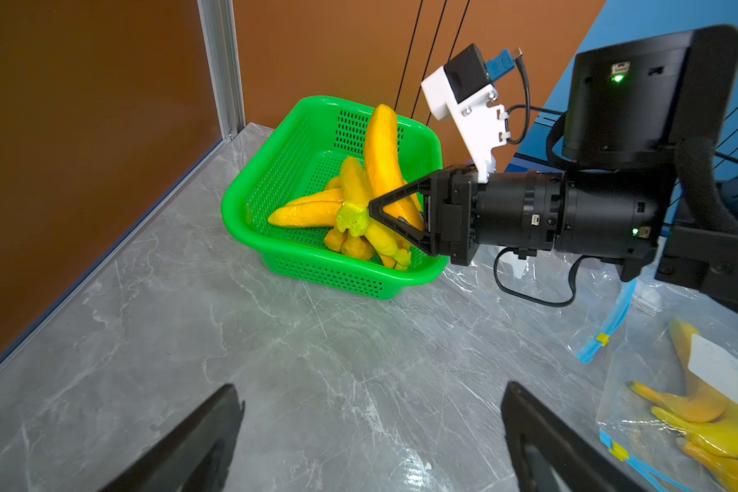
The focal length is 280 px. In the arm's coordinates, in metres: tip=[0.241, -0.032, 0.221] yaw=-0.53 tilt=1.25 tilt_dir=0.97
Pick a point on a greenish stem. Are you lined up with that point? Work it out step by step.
Greenish stem: pixel (353, 216)
Where the gripper would land if lowered straight down: (318, 477)
Offset right in the image ≈ -0.002 m
Offset up in the image ≈ 0.187 m
Image right, in the arm's axes = (cos(yaw), sin(yaw)) = (cos(-0.53), sin(-0.53)) = (0.863, -0.506)
Image up, in the arm's axes = (-sin(yaw), cos(yaw)) = (0.506, 0.863)
Move = offset right × image right + offset up × image up = -0.002 × (0.863, -0.506) + 0.187 × (0.506, 0.863) = (0.093, 0.162) m
Target = tip + move = (0.241, -0.032) + (0.093, 0.162) = (0.334, 0.130) m
Length of the move = √(0.093² + 0.162²) = 0.187 m
Lined up (within 0.02 m)? 0.187 ≥ 0.02, so no
